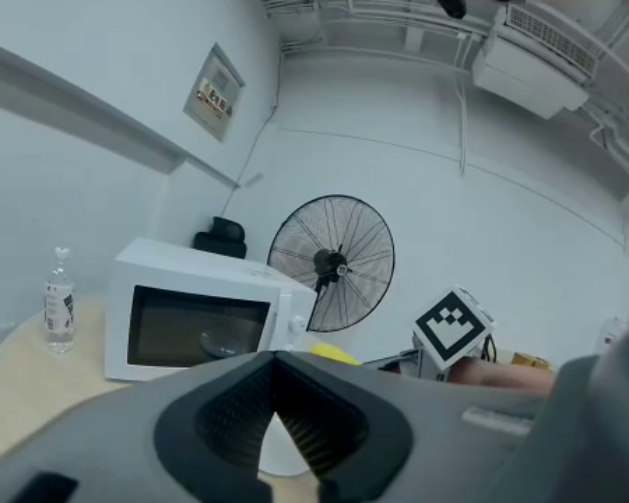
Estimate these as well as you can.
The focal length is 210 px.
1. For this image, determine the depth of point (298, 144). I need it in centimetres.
175.2
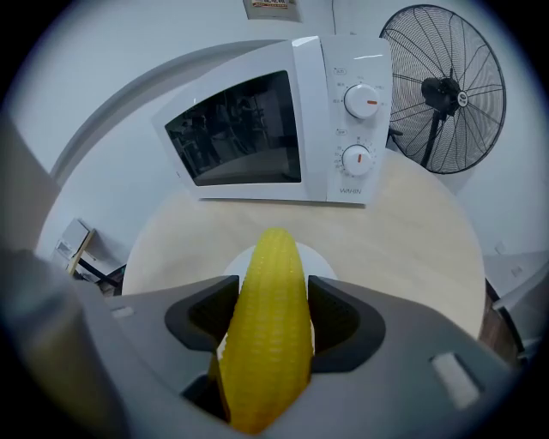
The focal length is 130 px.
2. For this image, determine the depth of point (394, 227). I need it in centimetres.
18.0
